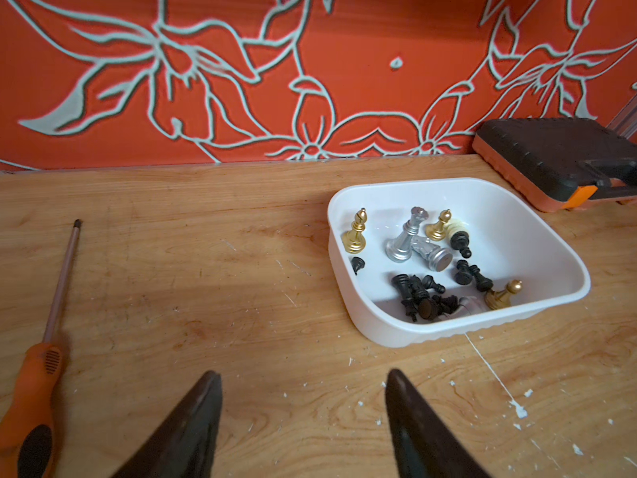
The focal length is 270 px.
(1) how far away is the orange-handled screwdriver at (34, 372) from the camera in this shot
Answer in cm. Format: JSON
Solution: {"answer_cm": 18.5}
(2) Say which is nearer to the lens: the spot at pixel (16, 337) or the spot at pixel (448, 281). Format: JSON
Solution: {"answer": "spot at pixel (16, 337)"}
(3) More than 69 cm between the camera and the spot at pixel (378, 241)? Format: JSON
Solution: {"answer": false}
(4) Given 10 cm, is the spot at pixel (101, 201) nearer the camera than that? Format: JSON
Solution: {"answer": false}
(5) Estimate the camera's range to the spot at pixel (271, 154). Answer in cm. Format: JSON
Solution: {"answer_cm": 44.5}
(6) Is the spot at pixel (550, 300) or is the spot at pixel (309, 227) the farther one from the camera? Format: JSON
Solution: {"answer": "spot at pixel (309, 227)"}
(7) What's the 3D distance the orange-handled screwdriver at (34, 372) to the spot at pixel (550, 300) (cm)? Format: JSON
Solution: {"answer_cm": 41.2}
